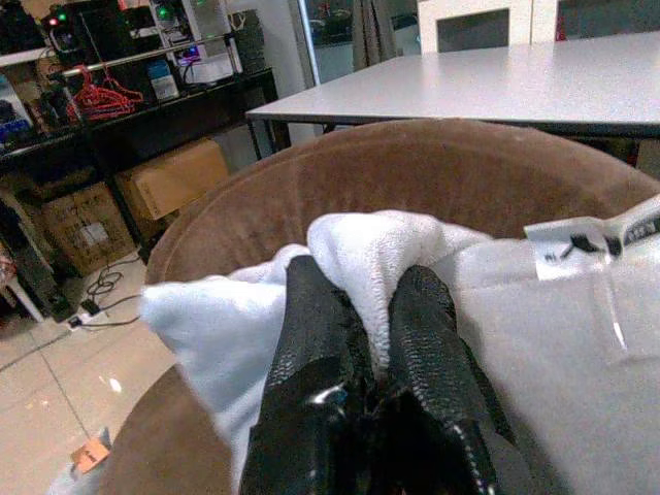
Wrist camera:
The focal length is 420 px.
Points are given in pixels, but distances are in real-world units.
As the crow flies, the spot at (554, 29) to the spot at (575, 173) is 81.5 centimetres.
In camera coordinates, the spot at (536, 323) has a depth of 9.1 centimetres.
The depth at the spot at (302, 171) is 71.7 centimetres.
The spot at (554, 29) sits 106.6 centimetres from the camera.
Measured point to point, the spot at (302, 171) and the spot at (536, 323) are 64.8 centimetres apart.
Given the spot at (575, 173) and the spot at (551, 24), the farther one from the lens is the spot at (551, 24).
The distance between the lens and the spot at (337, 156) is 69.4 centimetres.
